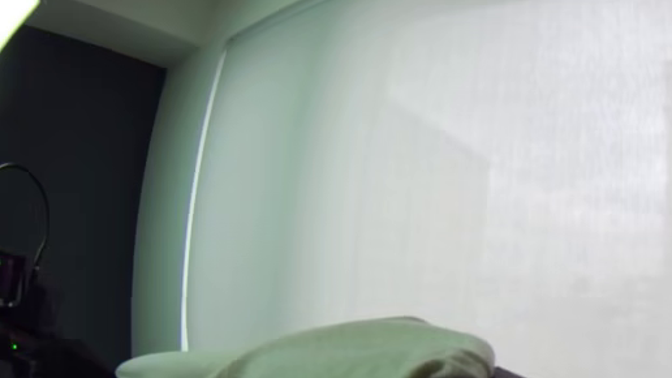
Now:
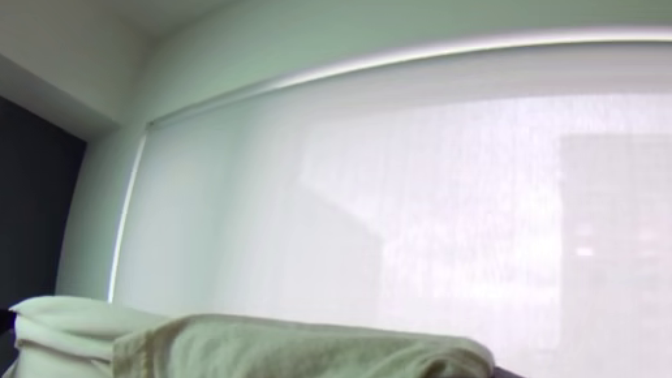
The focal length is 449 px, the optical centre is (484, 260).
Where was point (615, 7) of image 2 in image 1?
out of view
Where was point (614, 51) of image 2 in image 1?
out of view
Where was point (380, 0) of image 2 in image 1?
out of view
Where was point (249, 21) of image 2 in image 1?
out of view
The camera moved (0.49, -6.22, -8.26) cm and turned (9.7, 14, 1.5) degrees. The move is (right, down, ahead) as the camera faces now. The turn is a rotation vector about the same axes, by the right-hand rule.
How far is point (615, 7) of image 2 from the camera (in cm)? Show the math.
Match in image 1: out of view, so can't triangulate
Depth: about 79.0 cm
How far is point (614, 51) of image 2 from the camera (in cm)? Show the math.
Match in image 1: out of view, so can't triangulate
Depth: about 77.6 cm
